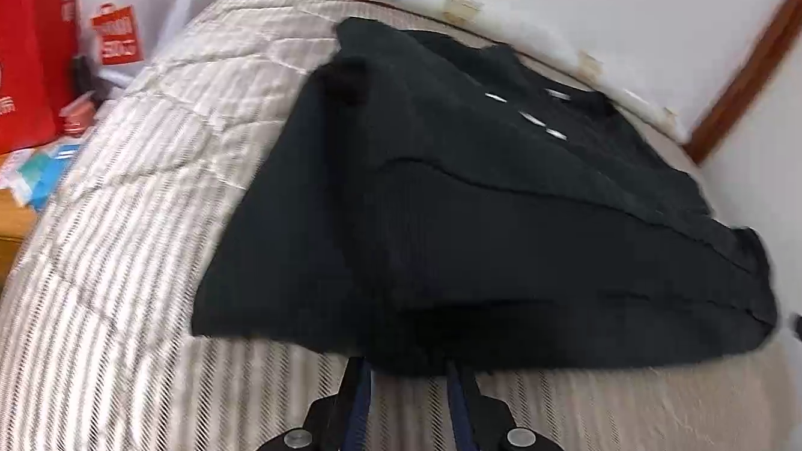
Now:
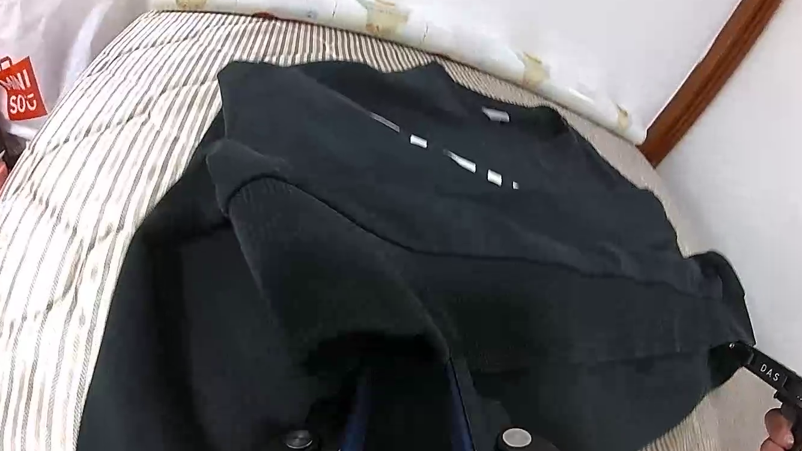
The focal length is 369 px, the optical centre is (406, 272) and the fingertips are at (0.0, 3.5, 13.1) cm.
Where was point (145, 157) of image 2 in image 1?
[270, 79]
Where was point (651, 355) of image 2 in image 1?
[693, 302]
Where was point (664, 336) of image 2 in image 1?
[704, 288]
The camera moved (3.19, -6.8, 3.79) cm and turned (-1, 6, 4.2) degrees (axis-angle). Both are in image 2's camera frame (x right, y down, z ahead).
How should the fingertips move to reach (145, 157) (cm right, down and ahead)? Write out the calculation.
Match in image 1: (270, 79)
Lens distortion: too large to triangulate
Estimated depth: about 18.7 cm
Right of the camera: about -17.0 cm
Down from the camera: about -7.5 cm
From the fingertips = (right, down, depth) - fingertips = (-17.0, -7.5, 18.7) - (0.0, 3.5, 13.1) = (-17.0, -11.0, 5.6) cm
Between the fingers? no
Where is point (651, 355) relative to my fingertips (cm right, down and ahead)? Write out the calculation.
Match in image 1: (693, 302)
Lens distortion: too large to triangulate
Estimated depth: about 22.9 cm
Right of the camera: about 18.5 cm
Down from the camera: about 6.2 cm
From the fingertips = (right, down, depth) - fingertips = (18.5, 6.2, 22.9) - (0.0, 3.5, 13.1) = (18.5, 2.7, 9.8) cm
Between the fingers? no
